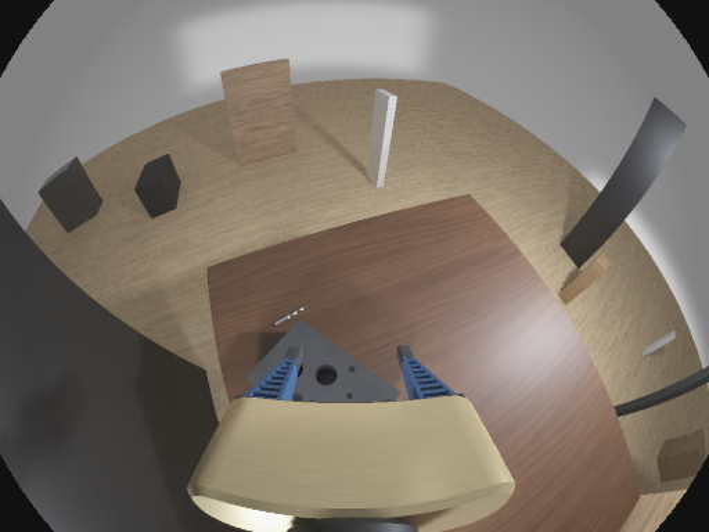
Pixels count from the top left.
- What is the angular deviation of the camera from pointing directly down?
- 35 degrees
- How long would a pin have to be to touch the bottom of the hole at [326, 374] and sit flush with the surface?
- 5.3 centimetres
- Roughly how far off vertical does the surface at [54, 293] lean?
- 0 degrees
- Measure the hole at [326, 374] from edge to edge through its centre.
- 3.2 centimetres
